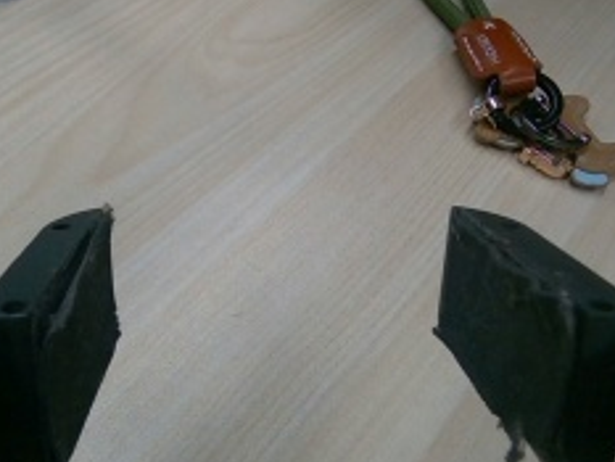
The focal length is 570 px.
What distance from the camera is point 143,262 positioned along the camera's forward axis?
6.96 inches

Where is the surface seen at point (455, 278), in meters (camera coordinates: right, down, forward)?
(0.024, 0.008, 0.101)

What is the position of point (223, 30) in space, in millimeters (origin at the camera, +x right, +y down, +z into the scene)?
(-36, -86, 239)

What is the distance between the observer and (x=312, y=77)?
0.754ft

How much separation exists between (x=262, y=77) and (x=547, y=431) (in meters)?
0.178

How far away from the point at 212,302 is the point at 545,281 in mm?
112

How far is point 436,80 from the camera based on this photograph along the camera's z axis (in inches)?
9.38

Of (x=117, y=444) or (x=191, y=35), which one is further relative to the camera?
(x=191, y=35)

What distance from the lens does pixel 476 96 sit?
0.236 meters

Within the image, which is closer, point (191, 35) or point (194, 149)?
point (194, 149)

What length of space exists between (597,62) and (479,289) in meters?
0.206

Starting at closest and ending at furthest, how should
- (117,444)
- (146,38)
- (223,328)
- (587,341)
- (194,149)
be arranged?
(587,341)
(117,444)
(223,328)
(194,149)
(146,38)

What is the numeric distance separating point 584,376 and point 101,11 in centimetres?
23.1

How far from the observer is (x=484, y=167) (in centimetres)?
21.7

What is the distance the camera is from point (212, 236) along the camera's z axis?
0.186 m

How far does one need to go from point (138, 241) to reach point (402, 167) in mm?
97

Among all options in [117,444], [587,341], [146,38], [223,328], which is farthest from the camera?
[146,38]

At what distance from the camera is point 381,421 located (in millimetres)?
163

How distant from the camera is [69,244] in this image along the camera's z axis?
0.083m

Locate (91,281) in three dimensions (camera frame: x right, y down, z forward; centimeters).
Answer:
(-3.3, 0.8, 8.4)

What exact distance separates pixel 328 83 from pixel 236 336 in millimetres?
113

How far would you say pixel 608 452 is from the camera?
0.258 ft
